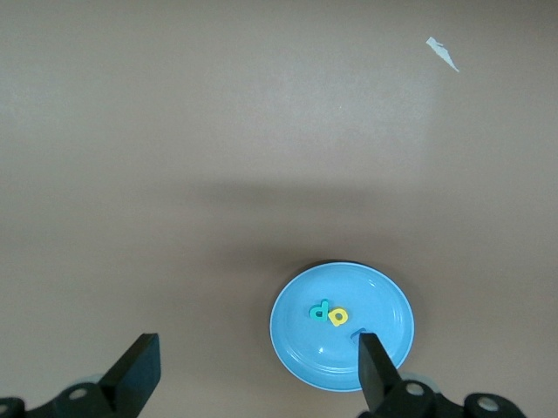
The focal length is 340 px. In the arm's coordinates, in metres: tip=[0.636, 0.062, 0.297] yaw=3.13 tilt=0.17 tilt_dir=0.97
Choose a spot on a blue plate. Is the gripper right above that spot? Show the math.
Blue plate: at (301, 349)
Spot straight below the gripper: (295, 206)
Offset right in the picture: about 0.007 m
Offset up in the picture: about -0.212 m
Picture right, in the arm's axes = (cos(yaw), sin(yaw)) = (cos(3.13), sin(3.13)) = (-1.000, 0.012)
Picture up, in the arm's axes = (-sin(yaw), cos(yaw)) = (-0.012, -1.000)
Move = offset right * picture right + offset up * picture up = 0.007 * (-1.000, 0.012) + (-0.212) * (-0.012, -1.000) = (-0.004, 0.212) m
New position = tip + move = (0.636, 0.062) + (-0.004, 0.212) = (0.632, 0.274) m
Distance to move = sqrt((-0.004)^2 + 0.212^2) = 0.212 m
Lined up (within 0.02 m)? 0.212 >= 0.02, so no
